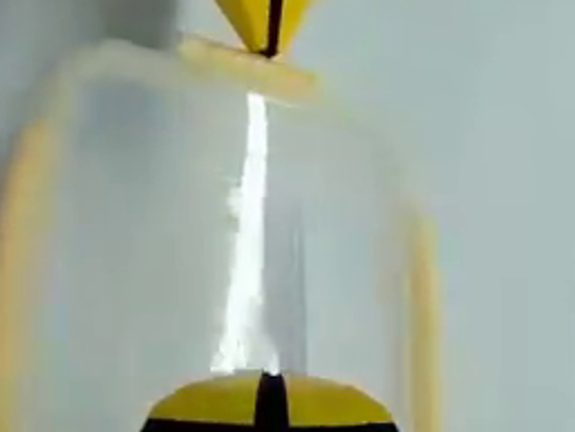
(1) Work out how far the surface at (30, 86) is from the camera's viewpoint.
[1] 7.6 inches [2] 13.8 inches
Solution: 1
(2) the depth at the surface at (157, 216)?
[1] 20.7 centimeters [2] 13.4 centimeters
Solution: 1
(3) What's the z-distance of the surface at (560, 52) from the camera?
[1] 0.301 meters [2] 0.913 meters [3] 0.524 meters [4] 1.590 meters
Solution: 3
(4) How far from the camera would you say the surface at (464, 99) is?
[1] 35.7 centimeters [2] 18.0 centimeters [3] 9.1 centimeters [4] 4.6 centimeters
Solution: 1
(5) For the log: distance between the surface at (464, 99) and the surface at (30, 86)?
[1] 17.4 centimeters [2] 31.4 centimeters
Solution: 2
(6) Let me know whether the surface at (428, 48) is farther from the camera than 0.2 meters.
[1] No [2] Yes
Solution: 2
